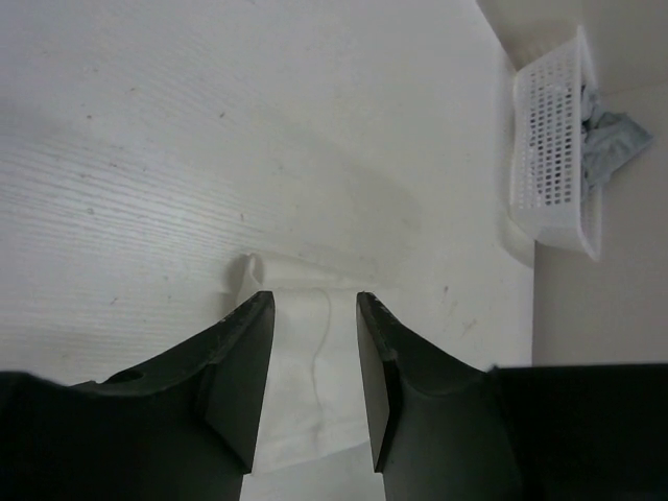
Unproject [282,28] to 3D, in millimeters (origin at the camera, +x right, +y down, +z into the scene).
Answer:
(-32, -164, 292)

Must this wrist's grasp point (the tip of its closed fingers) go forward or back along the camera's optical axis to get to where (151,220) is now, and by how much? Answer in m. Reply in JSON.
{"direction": "forward", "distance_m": 0.067}

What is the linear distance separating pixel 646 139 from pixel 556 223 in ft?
1.055

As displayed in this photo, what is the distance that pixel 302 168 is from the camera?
30.4 centimetres

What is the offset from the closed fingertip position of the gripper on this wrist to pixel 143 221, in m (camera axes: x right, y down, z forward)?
(-0.092, -0.035, 0.064)

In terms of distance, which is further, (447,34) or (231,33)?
(447,34)

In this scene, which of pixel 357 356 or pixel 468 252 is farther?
pixel 468 252

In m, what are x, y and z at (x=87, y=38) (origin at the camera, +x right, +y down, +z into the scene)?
(-0.116, -0.105, 0.194)

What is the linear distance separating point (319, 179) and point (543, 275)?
0.668 m

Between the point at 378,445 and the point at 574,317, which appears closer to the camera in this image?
the point at 378,445

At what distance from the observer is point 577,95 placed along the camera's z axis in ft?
2.013

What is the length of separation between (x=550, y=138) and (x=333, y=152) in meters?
0.475

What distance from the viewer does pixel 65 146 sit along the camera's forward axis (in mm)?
186

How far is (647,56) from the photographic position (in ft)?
2.282

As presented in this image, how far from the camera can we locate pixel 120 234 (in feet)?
0.672

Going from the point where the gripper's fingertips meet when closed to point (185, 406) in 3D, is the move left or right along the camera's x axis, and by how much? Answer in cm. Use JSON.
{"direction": "left", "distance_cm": 1.7}

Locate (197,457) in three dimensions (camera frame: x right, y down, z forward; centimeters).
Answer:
(-2.2, 3.4, 6.9)

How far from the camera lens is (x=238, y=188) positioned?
10.23 inches

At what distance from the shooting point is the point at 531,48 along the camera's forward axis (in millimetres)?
691

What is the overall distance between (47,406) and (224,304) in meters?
0.217

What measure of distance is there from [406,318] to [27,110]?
0.343 m

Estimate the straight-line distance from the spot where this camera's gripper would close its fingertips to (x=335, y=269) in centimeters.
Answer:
18.1

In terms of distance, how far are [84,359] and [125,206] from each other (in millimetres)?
77

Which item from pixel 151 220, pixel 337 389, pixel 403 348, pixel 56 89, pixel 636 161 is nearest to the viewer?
pixel 403 348

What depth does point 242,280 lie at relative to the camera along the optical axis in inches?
10.30

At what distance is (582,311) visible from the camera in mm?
757

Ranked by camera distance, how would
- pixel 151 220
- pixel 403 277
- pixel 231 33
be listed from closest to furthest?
pixel 151 220, pixel 231 33, pixel 403 277
